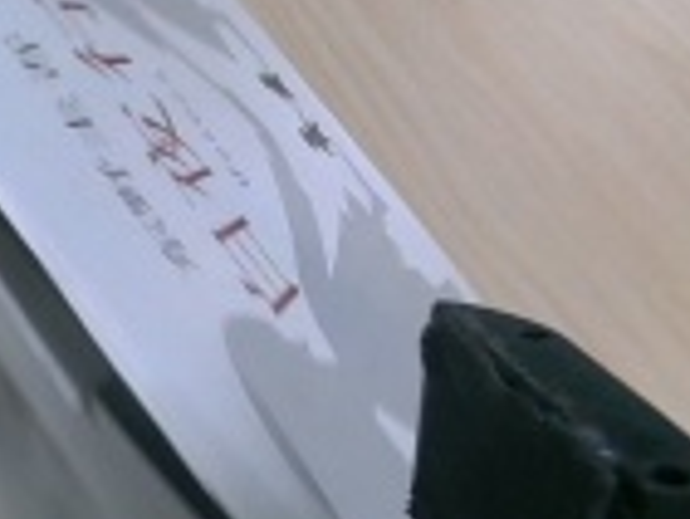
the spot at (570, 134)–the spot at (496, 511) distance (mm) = 321
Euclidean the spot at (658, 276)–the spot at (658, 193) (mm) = 36
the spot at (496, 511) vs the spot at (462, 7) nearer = spot at (496, 511)
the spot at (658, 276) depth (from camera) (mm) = 381
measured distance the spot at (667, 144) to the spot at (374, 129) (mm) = 117
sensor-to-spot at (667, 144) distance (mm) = 418
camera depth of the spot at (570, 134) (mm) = 399
